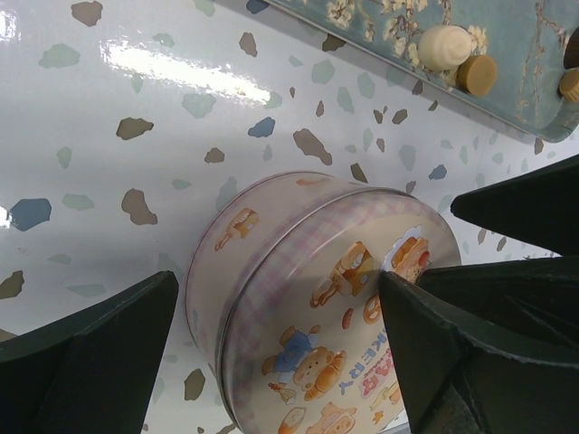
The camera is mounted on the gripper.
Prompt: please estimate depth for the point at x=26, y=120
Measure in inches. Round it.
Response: 5 in

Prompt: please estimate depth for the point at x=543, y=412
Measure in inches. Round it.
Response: 2 in

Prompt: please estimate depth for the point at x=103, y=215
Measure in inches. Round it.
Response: 6 in

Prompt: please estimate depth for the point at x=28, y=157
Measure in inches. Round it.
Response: 5 in

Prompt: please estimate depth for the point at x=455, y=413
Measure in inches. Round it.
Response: 3 in

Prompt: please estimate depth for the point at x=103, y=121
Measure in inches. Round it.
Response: 6 in

